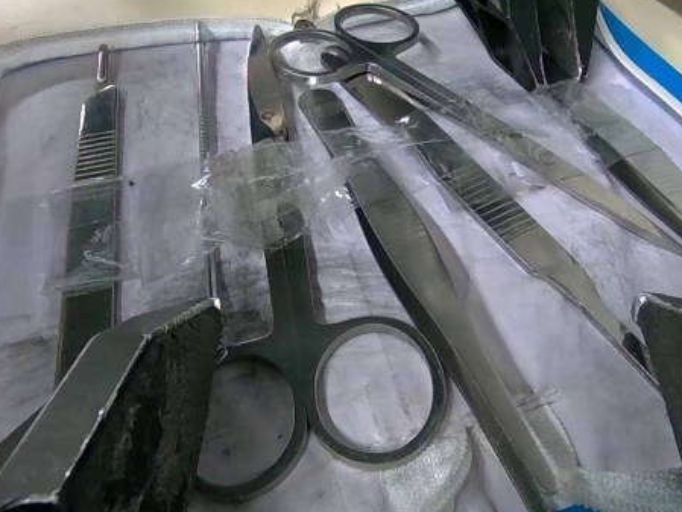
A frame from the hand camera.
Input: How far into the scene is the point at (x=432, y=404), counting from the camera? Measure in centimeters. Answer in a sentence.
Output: Along the camera's viewing axis, the point at (x=432, y=404) is 9.4 centimeters out.
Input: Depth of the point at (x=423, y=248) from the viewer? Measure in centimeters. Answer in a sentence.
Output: The distance from the camera to the point at (x=423, y=248) is 11.5 centimeters.
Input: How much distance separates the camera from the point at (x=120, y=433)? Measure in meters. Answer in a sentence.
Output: From the viewpoint of this photo, the point at (x=120, y=433) is 0.063 meters away.
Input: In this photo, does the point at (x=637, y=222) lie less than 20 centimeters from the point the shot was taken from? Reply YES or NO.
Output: YES
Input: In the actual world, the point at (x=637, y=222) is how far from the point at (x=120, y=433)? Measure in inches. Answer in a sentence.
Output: The vector from the point at (x=637, y=222) to the point at (x=120, y=433) has a length of 3.9 inches.
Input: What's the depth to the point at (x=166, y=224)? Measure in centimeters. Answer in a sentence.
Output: The camera sees the point at (x=166, y=224) at a depth of 12.4 centimeters.
